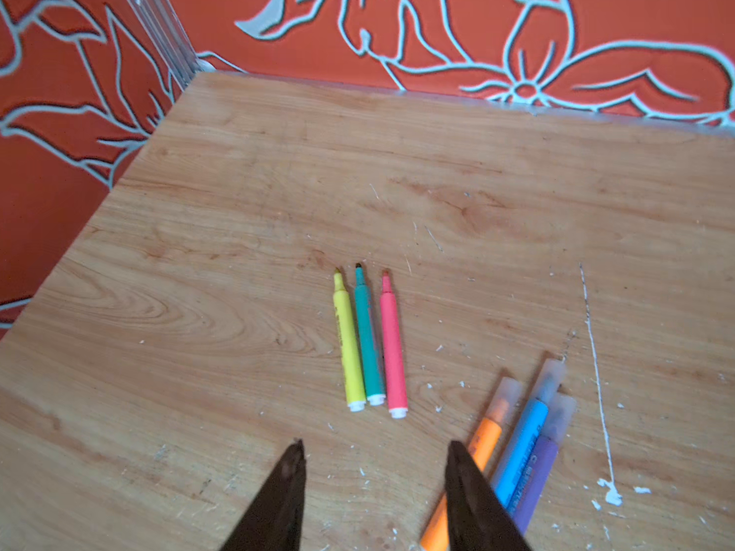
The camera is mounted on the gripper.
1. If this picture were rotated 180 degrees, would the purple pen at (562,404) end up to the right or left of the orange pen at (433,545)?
Left
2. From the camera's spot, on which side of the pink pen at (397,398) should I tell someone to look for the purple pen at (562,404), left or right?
Right
